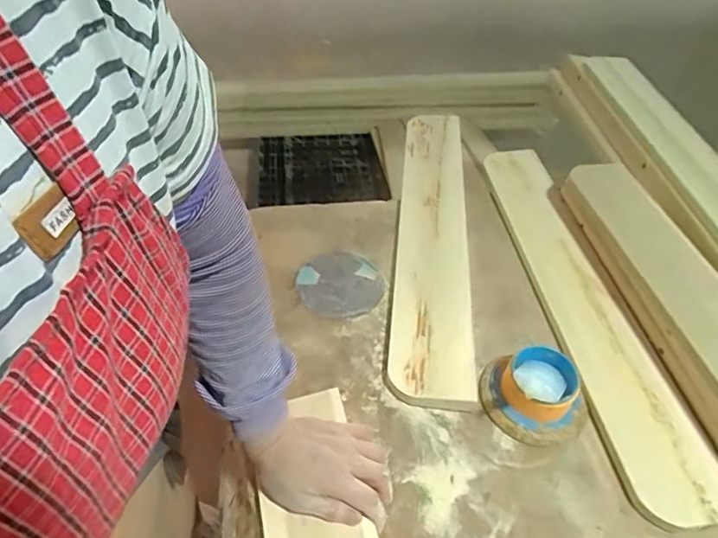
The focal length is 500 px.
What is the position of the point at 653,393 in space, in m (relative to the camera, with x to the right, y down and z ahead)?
(0.325, 0.137, 0.550)

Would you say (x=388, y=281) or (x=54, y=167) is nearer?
(x=54, y=167)

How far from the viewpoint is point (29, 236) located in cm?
17.7

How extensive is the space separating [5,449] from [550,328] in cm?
59.9

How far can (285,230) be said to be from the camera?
2.428 feet

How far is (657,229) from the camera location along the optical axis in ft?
2.245

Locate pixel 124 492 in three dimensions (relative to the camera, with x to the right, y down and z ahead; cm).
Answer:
(-11.2, 10.6, 23.8)

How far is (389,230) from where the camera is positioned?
29.11 inches

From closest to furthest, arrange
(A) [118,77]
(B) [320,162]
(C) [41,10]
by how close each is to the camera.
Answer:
(C) [41,10], (A) [118,77], (B) [320,162]

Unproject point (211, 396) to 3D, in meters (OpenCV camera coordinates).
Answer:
(-0.128, 0.111, 0.433)

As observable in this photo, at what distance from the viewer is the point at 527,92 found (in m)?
1.917

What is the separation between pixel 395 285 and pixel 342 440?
9.85 inches

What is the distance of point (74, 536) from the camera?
0.203m

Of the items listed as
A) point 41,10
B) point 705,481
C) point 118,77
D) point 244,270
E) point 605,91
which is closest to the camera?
point 41,10

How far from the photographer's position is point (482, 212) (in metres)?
0.787

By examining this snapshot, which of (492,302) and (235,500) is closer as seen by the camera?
(235,500)

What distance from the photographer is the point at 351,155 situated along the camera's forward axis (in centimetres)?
185.8

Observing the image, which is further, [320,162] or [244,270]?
[320,162]

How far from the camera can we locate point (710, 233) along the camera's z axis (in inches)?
26.01

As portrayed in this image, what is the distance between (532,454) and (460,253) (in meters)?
0.275

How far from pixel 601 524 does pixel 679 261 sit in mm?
352

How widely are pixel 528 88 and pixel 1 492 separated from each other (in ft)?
6.740

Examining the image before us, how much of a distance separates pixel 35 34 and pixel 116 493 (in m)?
0.193
